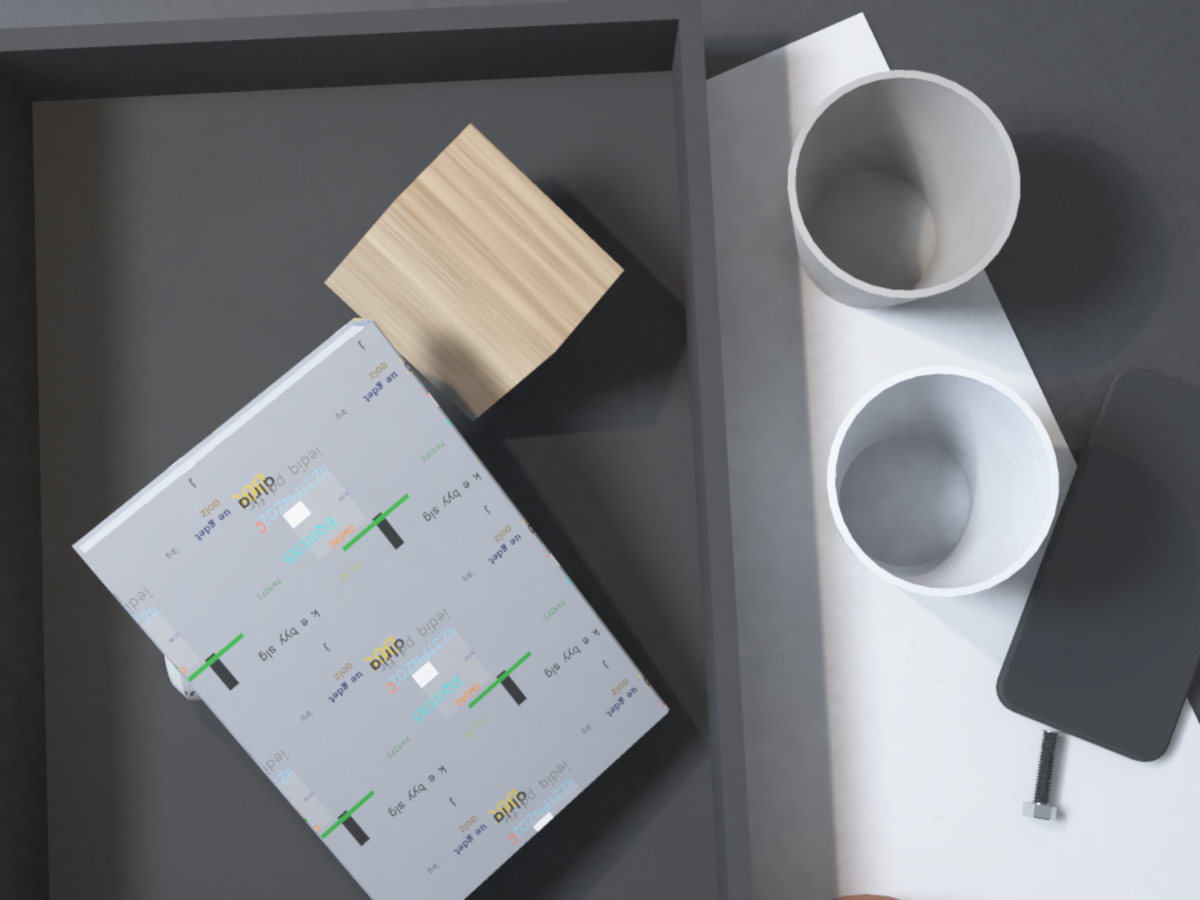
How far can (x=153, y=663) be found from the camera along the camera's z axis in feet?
2.837

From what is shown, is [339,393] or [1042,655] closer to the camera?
[339,393]

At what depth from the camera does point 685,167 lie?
32.64 inches

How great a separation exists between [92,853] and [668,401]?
310 millimetres

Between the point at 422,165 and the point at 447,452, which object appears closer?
the point at 447,452

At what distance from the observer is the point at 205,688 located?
0.751 meters

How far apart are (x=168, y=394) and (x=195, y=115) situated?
0.406ft

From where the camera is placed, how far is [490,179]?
80.0 centimetres

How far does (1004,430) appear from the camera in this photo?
808mm

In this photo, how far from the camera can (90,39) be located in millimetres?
820

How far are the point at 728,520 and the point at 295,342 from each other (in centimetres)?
21.3

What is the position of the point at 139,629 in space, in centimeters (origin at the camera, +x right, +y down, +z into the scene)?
(-19.7, 7.7, 86.6)

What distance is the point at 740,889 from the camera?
785 millimetres

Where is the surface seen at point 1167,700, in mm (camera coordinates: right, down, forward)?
(240, 106, 860)

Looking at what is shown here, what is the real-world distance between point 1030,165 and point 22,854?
51.7 centimetres

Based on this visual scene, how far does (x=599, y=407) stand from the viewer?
87.7 centimetres

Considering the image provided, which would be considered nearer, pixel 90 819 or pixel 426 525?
pixel 426 525

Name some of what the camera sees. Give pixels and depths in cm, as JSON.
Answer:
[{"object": "block", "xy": [474, 274], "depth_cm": 78.2}]
